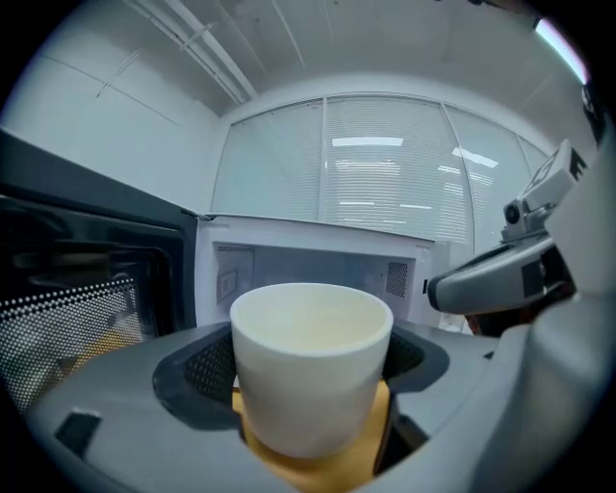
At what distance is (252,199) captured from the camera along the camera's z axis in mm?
1199

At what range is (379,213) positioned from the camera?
90.2 cm

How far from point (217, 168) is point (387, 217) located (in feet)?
5.732

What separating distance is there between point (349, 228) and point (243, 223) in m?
0.127

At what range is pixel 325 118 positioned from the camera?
1.038 m

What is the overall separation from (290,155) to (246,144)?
59.2 cm

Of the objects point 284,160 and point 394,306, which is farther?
point 284,160

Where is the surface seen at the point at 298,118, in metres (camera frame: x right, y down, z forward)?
(-0.090, -1.224, 1.117)

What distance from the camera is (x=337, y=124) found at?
39.47 inches

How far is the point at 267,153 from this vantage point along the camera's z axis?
1186 millimetres

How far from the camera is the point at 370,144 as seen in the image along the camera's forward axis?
92.7 cm

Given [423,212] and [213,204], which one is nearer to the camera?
[423,212]

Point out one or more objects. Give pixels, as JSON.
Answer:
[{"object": "cream cup", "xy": [311, 358]}]

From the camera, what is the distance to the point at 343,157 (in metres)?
0.982

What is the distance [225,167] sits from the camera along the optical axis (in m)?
1.332

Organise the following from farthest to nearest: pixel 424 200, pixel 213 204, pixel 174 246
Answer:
pixel 213 204 → pixel 424 200 → pixel 174 246

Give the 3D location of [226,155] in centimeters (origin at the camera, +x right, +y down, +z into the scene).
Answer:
(-91.6, -103.3, 134.7)

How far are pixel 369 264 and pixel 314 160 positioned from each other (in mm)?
1028
